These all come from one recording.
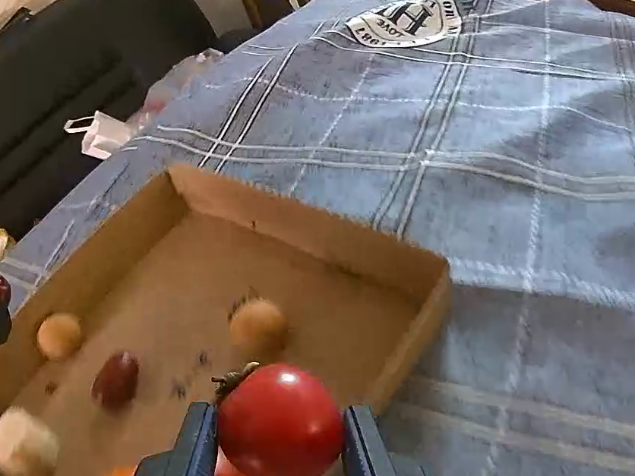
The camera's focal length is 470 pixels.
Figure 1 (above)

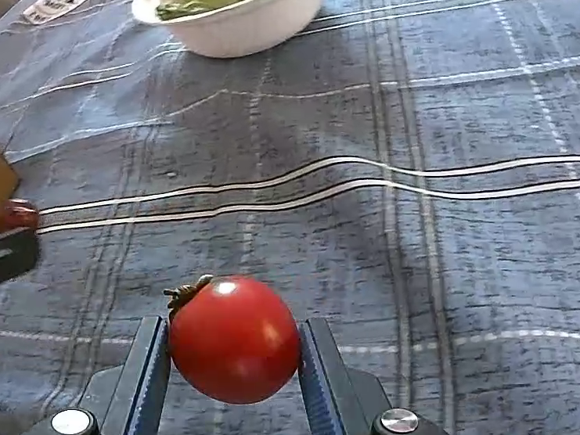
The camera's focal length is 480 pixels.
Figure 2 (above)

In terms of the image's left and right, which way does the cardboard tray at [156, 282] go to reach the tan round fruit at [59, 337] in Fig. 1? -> left
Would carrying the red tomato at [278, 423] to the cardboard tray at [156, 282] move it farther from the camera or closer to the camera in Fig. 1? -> farther
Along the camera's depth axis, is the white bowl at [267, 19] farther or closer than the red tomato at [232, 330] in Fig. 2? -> farther
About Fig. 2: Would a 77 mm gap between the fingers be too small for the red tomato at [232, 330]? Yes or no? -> no
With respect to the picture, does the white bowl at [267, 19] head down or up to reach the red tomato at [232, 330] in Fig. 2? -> down
